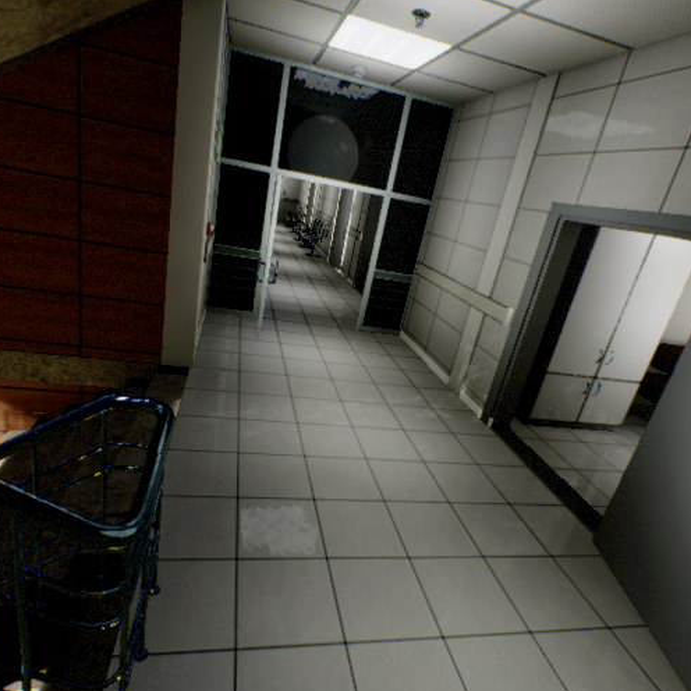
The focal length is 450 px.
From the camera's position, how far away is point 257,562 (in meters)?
2.37

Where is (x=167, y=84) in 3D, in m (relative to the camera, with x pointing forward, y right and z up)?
(3.65, -1.45, 2.12)

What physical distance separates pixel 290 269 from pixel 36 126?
23.5 ft

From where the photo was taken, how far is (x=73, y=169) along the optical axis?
3.71m

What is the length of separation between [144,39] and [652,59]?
12.4 feet

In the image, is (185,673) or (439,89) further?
(439,89)

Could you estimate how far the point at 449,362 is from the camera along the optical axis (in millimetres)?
5495

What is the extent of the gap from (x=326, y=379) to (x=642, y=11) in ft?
12.4

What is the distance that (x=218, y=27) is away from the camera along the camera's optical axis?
140 inches

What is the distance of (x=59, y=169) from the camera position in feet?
12.1

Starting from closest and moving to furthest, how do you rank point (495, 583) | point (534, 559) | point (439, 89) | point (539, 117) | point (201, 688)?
point (201, 688), point (495, 583), point (534, 559), point (539, 117), point (439, 89)

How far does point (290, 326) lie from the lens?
643cm

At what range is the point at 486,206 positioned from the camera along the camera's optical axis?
508 cm

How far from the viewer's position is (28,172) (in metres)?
3.65

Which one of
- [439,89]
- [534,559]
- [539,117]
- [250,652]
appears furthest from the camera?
[439,89]

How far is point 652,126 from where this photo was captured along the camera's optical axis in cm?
315

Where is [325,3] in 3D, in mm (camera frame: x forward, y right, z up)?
(3600, -164, 2716)

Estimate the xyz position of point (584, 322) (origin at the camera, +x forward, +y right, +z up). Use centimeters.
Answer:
(442, 233, 22)

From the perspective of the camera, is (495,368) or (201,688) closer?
(201,688)

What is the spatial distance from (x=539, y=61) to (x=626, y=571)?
4.02 meters

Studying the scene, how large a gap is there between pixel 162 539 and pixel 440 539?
1.68 meters

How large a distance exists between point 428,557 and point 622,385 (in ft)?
11.0

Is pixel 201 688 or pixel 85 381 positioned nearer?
pixel 201 688
